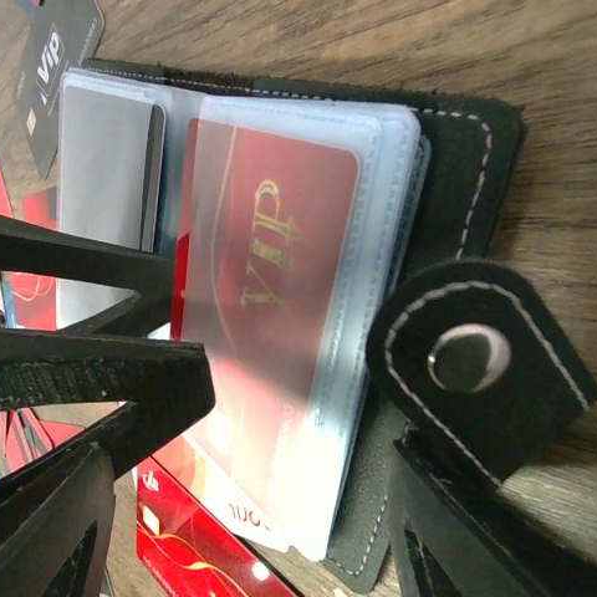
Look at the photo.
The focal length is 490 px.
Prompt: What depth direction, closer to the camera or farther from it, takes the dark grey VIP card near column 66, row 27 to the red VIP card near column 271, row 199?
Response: closer

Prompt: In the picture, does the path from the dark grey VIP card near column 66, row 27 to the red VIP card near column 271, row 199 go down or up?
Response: down

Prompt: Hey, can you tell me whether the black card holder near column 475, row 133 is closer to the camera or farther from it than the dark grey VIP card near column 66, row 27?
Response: closer

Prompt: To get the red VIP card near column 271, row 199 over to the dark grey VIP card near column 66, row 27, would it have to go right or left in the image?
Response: left

